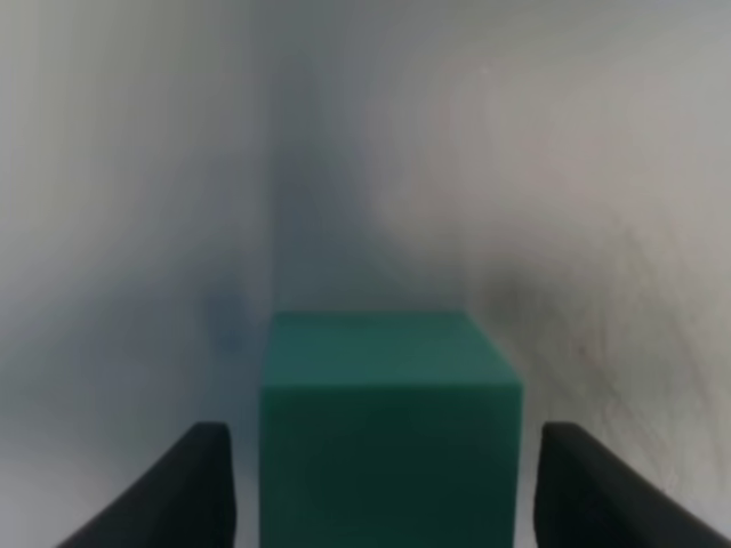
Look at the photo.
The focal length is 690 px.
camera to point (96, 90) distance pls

13.1 centimeters

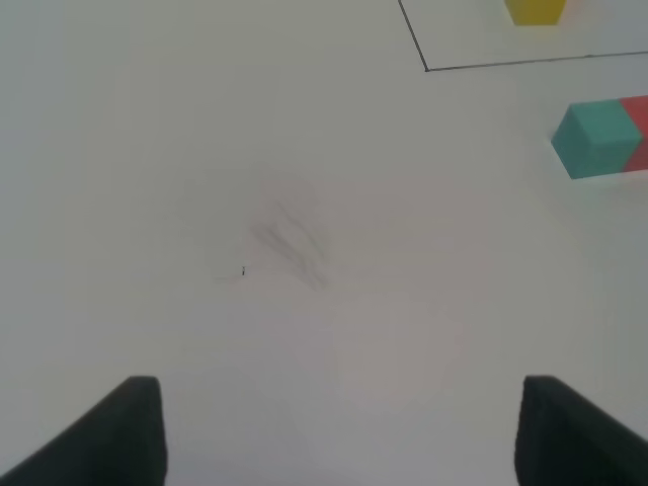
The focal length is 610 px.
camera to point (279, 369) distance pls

37.0 centimeters

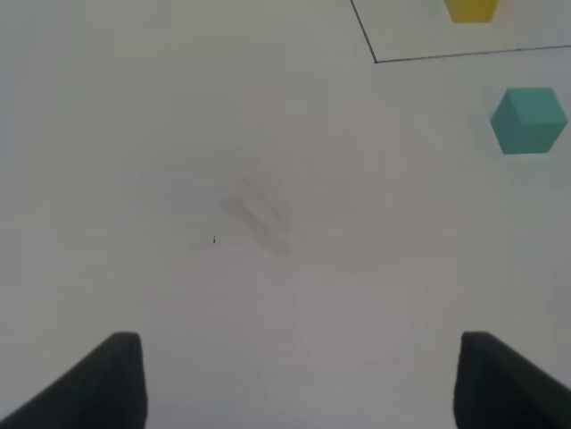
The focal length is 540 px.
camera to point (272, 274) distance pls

39.3 centimeters

